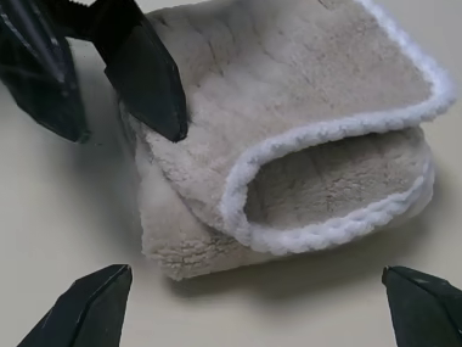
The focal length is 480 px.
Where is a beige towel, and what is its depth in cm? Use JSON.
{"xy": [309, 145], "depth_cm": 18.7}
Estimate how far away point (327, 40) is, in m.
0.231
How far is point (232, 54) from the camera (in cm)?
23.5
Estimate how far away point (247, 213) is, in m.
0.188
